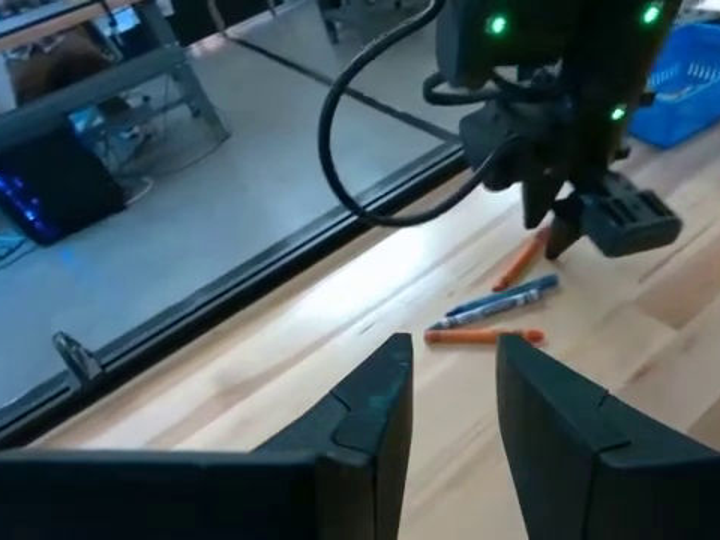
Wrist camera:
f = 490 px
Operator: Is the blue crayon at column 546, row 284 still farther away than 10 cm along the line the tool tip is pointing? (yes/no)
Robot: Yes.
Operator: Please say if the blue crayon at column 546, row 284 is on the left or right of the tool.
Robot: Right, judging by the image.
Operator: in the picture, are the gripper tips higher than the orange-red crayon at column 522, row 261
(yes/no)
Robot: No.
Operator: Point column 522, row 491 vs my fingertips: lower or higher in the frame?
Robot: Point column 522, row 491 is lower in the frame.
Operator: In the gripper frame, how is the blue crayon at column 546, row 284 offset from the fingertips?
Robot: Shift 9.2 cm right, 8.1 cm down and 25.7 cm forward.
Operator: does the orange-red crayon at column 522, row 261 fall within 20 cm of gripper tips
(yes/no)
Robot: No.
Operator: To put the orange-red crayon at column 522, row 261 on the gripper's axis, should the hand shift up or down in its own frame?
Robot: Shift down.
